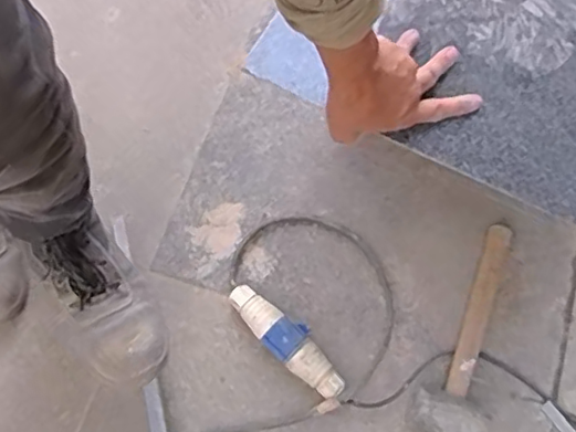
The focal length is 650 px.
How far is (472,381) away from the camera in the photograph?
91.6cm

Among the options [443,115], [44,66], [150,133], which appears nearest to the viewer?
[44,66]

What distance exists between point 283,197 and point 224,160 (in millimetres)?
112

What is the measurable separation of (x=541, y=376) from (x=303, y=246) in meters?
0.384

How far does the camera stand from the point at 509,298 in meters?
0.993

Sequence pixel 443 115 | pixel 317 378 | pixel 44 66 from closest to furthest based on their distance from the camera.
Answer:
pixel 44 66
pixel 443 115
pixel 317 378

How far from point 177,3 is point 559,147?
751 millimetres

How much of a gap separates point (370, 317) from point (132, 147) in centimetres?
46.2

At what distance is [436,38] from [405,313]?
402 millimetres

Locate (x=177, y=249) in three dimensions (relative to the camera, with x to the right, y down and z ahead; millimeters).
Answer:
(-167, 50, 976)

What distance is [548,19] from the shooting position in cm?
75.3

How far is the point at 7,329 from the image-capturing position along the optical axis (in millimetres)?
902

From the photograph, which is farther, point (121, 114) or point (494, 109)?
point (121, 114)

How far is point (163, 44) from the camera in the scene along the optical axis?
1.138 metres

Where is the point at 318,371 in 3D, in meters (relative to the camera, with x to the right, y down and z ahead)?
(0.041, 0.209, 0.868)

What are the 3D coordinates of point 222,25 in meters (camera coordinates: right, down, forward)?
(-0.116, -0.333, 1.164)

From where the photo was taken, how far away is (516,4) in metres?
0.754

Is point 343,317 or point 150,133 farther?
point 150,133

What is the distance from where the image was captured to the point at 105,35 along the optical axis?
3.703 ft

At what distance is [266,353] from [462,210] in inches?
15.80

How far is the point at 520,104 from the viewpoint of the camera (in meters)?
0.700

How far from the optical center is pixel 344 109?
58.0 centimetres

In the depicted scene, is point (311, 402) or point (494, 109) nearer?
point (494, 109)
